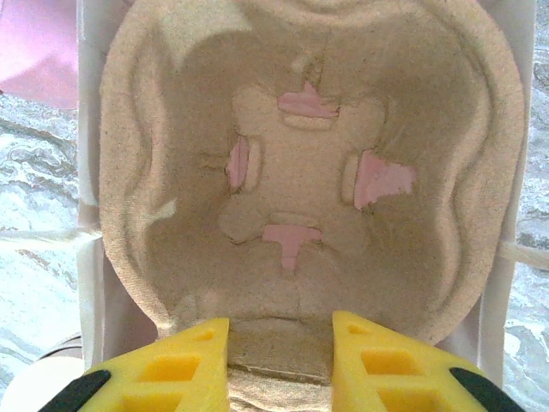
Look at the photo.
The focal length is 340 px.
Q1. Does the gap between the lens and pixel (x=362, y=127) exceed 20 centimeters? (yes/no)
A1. No

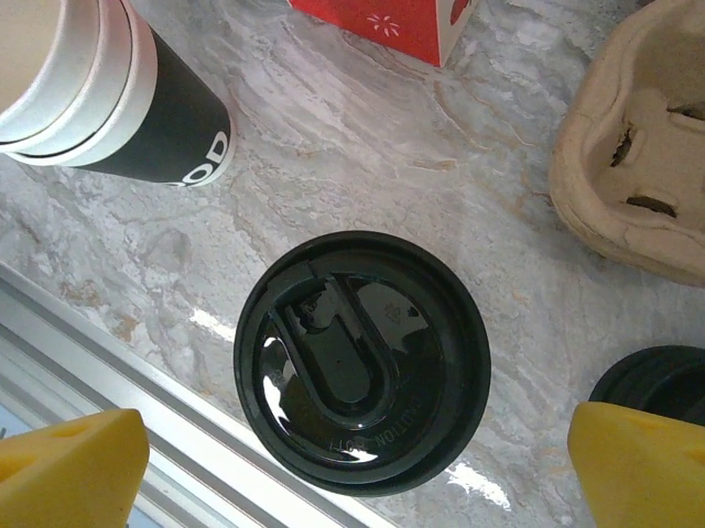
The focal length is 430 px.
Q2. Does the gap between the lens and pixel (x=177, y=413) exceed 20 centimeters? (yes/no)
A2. Yes

